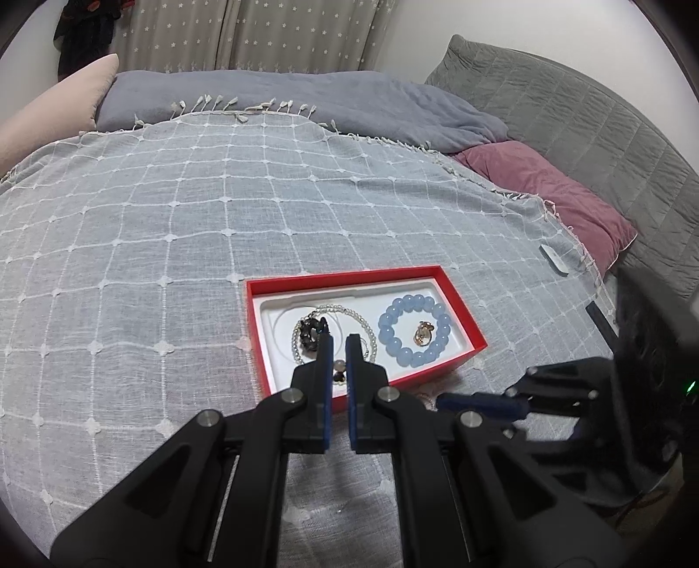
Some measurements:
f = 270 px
Assess if the spot at pixel column 280, row 365 is at a larger distance from the camera than the spot at pixel column 456, row 272.
A) No
B) Yes
-> A
Which one's nearer, the spot at pixel column 378, row 334 or the spot at pixel column 218, row 415?
A) the spot at pixel column 378, row 334
B) the spot at pixel column 218, row 415
-> B
Find the depth of the spot at pixel column 258, row 190.
A) 184 millimetres
B) 697 millimetres
C) 358 millimetres
-> C
